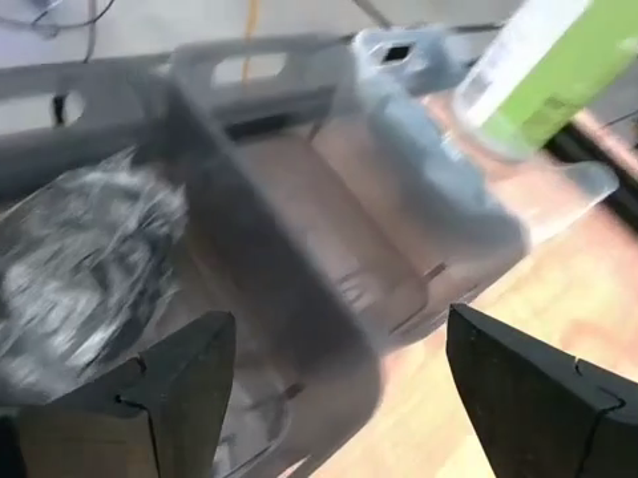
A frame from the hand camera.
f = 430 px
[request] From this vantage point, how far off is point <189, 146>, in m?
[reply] 0.225 m
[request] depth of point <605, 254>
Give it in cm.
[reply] 42.8 cm
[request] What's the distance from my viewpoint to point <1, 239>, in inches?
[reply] 7.7 in
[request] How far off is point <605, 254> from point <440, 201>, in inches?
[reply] 9.4 in
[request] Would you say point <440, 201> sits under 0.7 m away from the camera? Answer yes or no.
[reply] yes
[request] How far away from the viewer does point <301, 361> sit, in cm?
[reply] 21.2 cm
